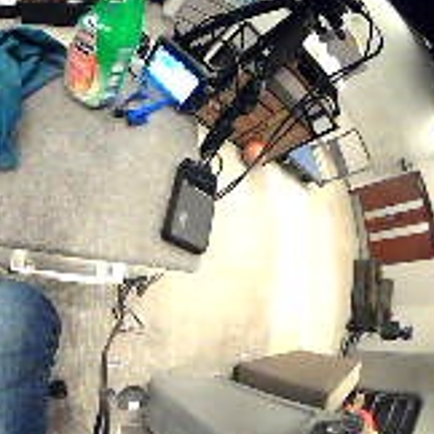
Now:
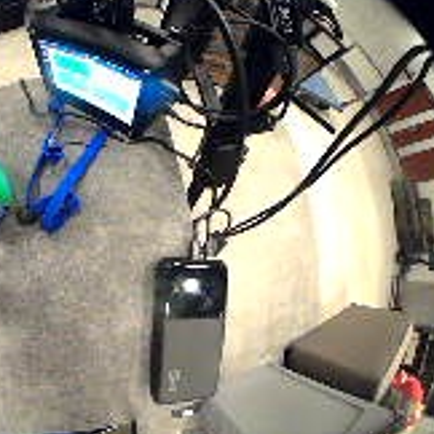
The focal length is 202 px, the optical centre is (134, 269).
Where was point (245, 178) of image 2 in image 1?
[224, 212]
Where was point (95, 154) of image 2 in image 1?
[159, 108]
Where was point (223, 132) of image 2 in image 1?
[227, 115]
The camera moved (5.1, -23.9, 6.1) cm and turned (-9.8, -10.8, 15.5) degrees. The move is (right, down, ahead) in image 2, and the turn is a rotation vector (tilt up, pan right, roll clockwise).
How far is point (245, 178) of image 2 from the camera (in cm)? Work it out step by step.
Same point in image 1: (224, 212)
Lens distortion: too large to triangulate
Depth ≈ 94.3 cm
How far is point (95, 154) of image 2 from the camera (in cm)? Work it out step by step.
Same point in image 1: (159, 108)
Lens distortion: too large to triangulate
Depth ≈ 18.8 cm
